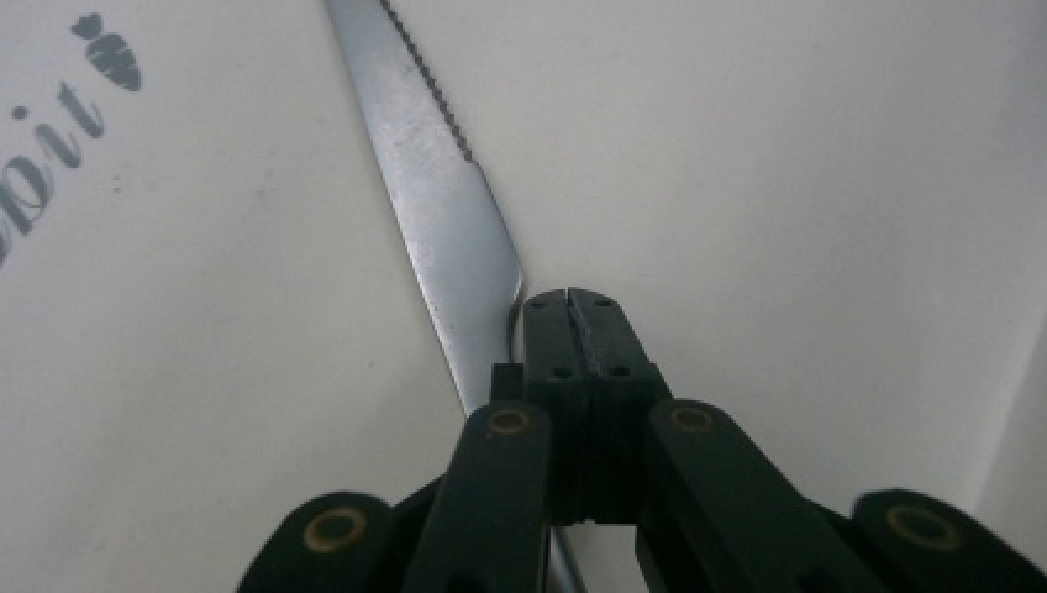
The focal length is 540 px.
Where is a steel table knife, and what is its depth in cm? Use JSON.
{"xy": [430, 186], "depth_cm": 11.6}
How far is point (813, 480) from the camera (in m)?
0.114
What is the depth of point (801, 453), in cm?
11.5
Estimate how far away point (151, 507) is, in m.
0.102
